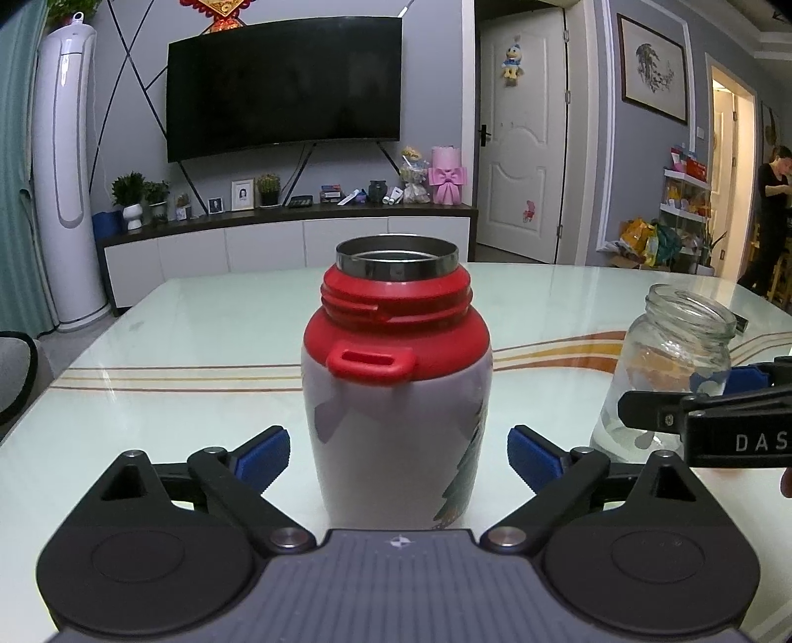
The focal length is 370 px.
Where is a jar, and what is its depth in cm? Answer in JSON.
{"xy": [397, 355], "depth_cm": 10.6}
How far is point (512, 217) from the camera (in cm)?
238.2
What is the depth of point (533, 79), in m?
1.818
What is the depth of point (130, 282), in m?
1.485
